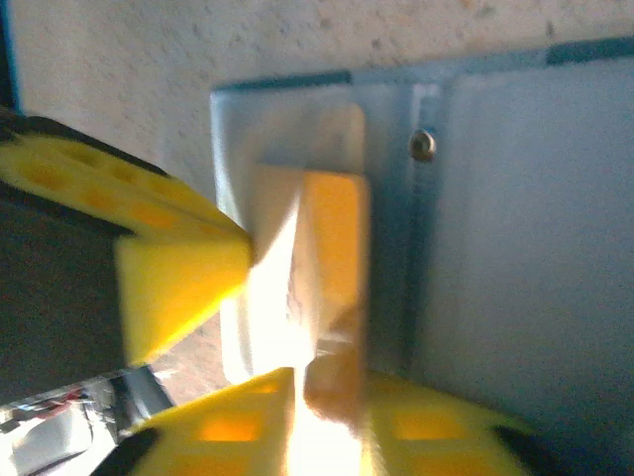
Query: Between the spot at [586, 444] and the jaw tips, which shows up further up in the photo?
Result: the jaw tips
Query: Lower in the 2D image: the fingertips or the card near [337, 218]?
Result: the fingertips
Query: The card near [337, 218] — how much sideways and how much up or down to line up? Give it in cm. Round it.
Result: 0 right, 4 up
